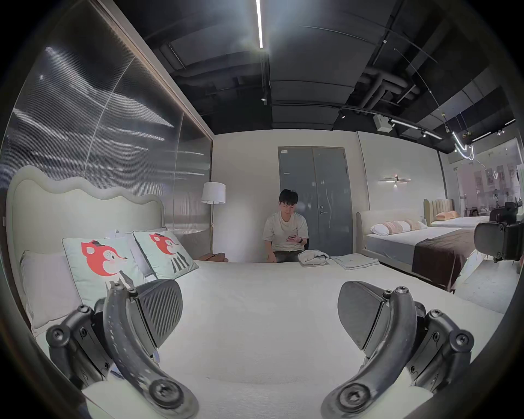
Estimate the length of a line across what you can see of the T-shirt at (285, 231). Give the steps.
Physical size ~ 49.5 cm
Opposite edges: (263, 230), (307, 232)
Apparent size = sqrt((307 - 263)**2 + (232 - 230)**2) = 44 px
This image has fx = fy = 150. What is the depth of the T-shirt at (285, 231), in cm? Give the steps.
Distance from the camera = focal length * physical size / apparent size = 150 * 49.5 / 44 = 168.8 cm
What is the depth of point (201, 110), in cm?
312.3
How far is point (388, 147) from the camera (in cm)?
275.7
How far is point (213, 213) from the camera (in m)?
2.856
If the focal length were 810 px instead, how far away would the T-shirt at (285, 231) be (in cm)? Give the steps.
Distance from the camera = focal length * physical size / apparent size = 810 * 49.5 / 44 = 911.2 cm
